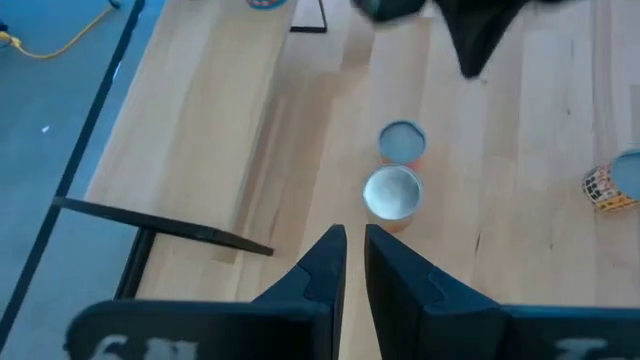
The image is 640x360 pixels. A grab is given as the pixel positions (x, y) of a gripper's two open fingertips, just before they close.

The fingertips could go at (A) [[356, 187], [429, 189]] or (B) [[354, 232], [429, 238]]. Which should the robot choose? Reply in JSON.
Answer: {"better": "A", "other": "slips"}

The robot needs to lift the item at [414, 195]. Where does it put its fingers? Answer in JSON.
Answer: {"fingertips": [[357, 193], [428, 203]]}

